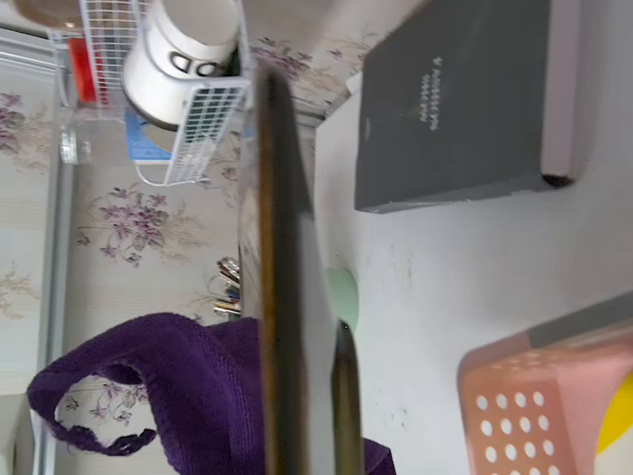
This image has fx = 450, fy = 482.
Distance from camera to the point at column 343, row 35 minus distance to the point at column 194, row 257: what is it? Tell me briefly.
Looks like -0.127 meters.
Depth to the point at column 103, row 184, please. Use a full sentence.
The camera is 0.719 meters from the point at column 103, row 184.
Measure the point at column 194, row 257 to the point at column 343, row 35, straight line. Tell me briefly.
Roughly 0.394 meters in a straight line.
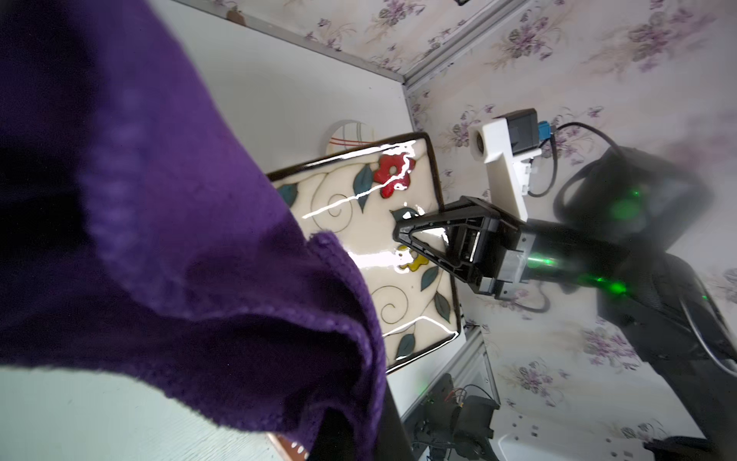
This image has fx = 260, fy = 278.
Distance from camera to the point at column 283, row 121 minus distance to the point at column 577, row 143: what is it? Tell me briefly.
Looks like -0.129 meters.
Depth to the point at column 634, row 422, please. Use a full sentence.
The camera is 0.575 meters from the point at column 634, row 422.
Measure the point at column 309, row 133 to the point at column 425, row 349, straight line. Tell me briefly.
Roughly 0.387 meters in a straight line.
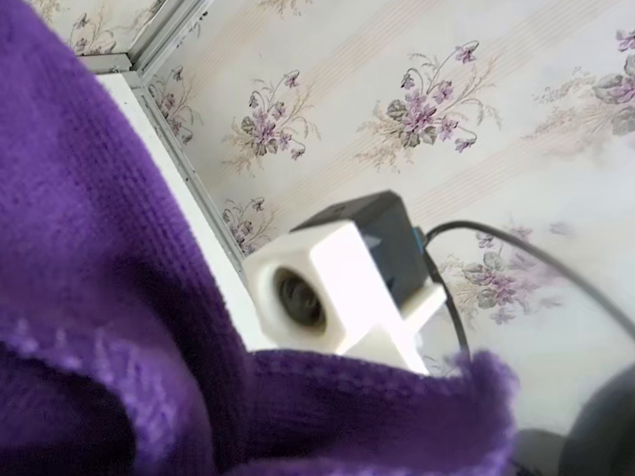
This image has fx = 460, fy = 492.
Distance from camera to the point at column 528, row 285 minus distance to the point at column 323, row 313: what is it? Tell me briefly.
Looks like 0.516 meters.
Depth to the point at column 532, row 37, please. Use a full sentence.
The camera is 0.558 meters from the point at column 532, row 37.
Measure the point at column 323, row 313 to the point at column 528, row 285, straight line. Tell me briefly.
Roughly 0.573 meters in a straight line.
